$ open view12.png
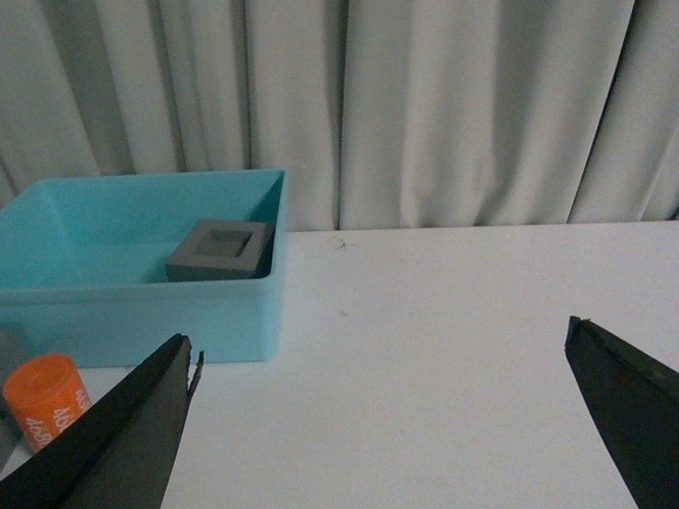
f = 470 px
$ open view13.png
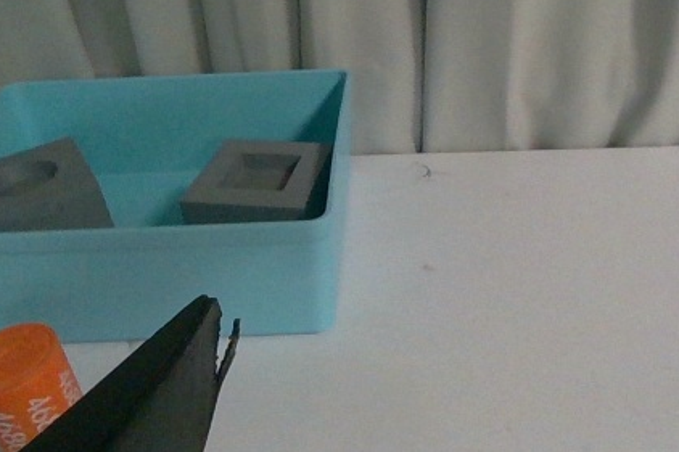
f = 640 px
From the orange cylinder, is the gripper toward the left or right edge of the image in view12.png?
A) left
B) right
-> B
